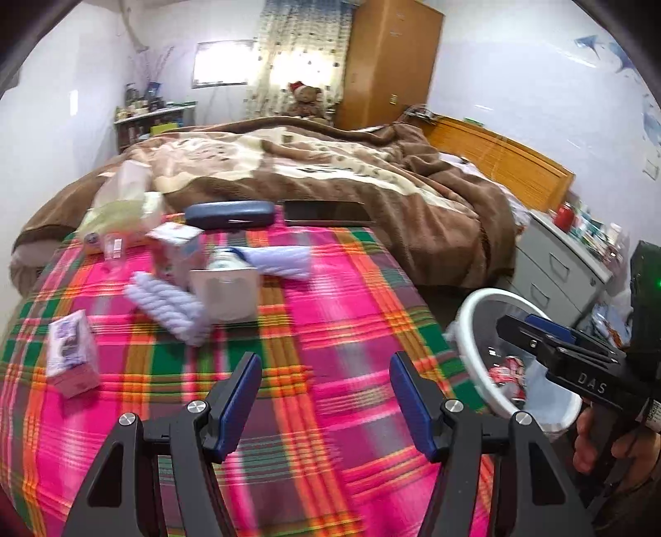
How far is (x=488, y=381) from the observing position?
8.14 inches

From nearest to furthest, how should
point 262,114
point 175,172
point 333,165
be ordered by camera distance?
point 175,172 < point 333,165 < point 262,114

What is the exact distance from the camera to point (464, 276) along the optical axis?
0.759 m

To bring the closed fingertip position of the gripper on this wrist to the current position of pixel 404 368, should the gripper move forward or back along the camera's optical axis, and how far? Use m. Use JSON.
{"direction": "back", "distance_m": 0.030}

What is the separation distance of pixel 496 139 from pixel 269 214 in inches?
57.11

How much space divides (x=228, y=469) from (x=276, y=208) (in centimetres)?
37.3

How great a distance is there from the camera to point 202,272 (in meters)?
0.194

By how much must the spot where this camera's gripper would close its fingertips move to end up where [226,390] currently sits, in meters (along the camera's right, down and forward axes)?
(-0.037, 0.002, -0.047)

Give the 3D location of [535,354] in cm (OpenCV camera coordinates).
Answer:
(13.4, 4.1, 12.0)

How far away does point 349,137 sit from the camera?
1.325m

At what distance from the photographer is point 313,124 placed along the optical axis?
1.277 m

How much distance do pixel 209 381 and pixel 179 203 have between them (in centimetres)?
45.5

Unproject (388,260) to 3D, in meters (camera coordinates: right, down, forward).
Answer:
(0.085, -0.042, 0.348)

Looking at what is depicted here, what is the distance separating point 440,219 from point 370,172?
278 millimetres

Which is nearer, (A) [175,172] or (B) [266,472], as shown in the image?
(B) [266,472]

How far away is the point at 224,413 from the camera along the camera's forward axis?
73mm

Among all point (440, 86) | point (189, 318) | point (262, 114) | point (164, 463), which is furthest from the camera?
point (262, 114)

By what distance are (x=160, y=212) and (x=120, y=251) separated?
0.103 metres

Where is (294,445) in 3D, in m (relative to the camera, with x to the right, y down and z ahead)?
(-0.024, 0.110, 0.156)

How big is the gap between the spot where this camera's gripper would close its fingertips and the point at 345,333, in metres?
0.113

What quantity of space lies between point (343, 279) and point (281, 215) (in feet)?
0.549

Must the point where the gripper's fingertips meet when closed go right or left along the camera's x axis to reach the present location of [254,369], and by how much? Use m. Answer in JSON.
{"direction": "left", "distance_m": 0.032}

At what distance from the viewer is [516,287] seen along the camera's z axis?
0.775 m

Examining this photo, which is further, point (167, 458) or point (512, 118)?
point (512, 118)

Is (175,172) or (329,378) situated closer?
(329,378)

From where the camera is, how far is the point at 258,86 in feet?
5.707

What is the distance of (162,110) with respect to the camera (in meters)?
1.398
